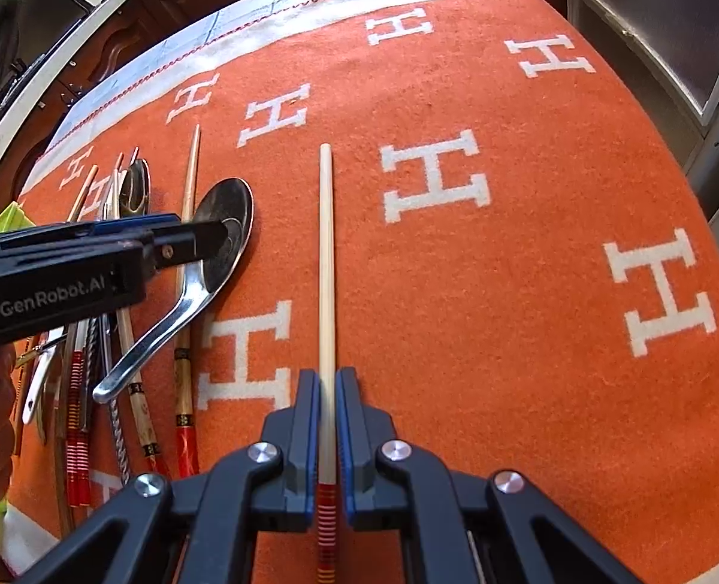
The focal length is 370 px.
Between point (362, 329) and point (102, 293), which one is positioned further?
point (362, 329)

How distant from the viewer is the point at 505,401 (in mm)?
113

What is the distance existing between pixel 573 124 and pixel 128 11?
1015 millimetres

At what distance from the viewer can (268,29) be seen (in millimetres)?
265

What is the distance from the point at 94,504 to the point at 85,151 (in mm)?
355

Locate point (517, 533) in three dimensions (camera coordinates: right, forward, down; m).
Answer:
(0.031, 0.054, 0.046)

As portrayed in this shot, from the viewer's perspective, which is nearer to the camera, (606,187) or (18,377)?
(606,187)

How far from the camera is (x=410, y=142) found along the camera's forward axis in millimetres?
165

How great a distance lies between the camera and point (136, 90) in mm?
313

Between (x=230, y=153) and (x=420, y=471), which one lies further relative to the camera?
(x=230, y=153)

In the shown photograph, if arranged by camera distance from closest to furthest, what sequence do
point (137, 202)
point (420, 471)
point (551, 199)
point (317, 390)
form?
point (420, 471)
point (317, 390)
point (551, 199)
point (137, 202)

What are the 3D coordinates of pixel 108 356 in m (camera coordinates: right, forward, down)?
(-0.132, 0.159, 0.035)

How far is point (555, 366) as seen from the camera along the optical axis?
0.11m

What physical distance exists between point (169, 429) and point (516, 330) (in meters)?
0.15

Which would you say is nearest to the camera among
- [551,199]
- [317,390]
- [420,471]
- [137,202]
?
[420,471]

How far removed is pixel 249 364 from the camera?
0.14 meters

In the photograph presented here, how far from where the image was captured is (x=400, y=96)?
0.590 ft

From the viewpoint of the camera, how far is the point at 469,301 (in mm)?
130

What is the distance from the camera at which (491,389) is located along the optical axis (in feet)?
0.38

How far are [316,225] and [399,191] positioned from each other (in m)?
0.04

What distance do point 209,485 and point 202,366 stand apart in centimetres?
9.4

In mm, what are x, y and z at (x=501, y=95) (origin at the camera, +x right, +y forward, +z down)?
(77, 162, -101)

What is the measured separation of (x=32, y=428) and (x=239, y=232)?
0.727ft
